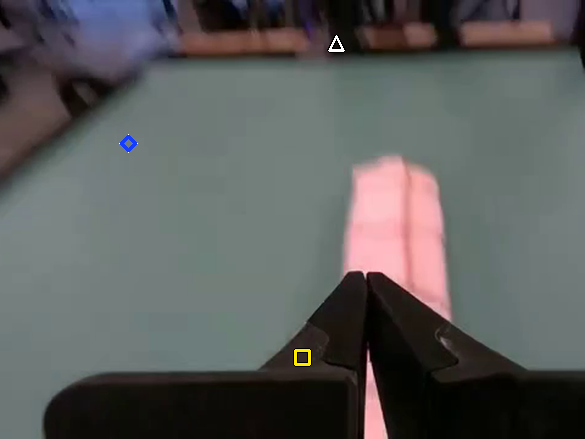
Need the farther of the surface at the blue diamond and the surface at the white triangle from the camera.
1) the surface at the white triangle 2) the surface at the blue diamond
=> 1
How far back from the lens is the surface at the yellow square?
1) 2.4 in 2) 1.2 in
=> 1
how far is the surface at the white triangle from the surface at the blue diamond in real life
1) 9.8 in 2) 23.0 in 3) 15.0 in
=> 3
